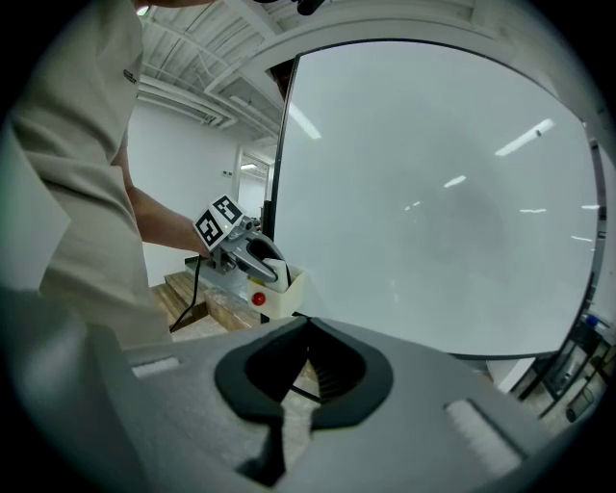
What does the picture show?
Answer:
A fisheye view over a grey gripper with black fingers shows a person in a beige top using another gripper at a small cream container, beside a large glossy white board.
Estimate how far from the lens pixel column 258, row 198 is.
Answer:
~3.56 metres
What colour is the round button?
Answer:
The round button is red.
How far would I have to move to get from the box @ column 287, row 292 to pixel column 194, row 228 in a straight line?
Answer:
~0.23 metres
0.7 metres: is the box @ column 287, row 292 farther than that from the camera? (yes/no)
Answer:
no
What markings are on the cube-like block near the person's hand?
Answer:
It has black-and-white square marker patterns on its faces.
